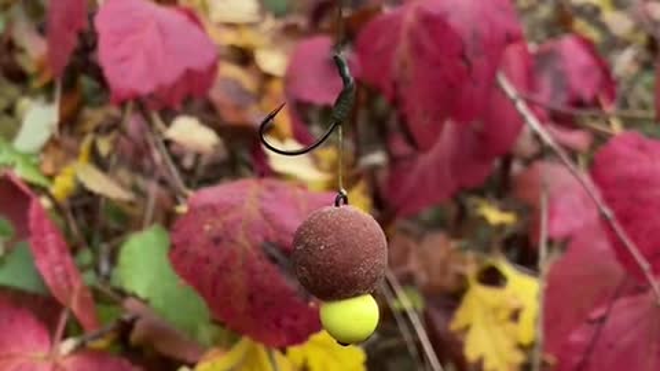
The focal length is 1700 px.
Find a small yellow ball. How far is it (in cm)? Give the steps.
Pixel: (349, 318)
Edge pixels: (321, 322), (378, 315)
Size in the image = √((378 - 321)² + (322 - 315)²) = 57 px
Real size ≈ 1.2 cm
Distance from the camera = focal length · real size / size in the image = 1700 · 1.2 / 57 = 35.8 cm
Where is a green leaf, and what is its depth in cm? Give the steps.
Pixel: (161, 283)
Edge pixels: (127, 241), (209, 344)
Size in the image = √((209 - 127)² + (344 - 241)²) = 132 px
Real size ≈ 3.9 cm
Distance from the camera = focal length · real size / size in the image = 1700 · 3.9 / 132 = 50.2 cm
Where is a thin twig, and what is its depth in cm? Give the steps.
Pixel: (589, 111)
Edge pixels: (520, 96), (653, 118)
Size in the image = √((653 - 520)² + (118 - 96)²) = 135 px
Real size ≈ 4.8 cm
Distance from the camera = focal length · real size / size in the image = 1700 · 4.8 / 135 = 60.4 cm
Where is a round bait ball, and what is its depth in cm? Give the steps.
Pixel: (340, 253)
Edge pixels: (294, 268), (385, 238)
Size in the image = √((385 - 294)² + (268 - 238)²) = 96 px
Real size ≈ 2.0 cm
Distance from the camera = focal length · real size / size in the image = 1700 · 2.0 / 96 = 35.4 cm
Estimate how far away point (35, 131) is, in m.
0.552
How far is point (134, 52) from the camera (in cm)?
50.1
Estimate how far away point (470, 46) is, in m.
0.528
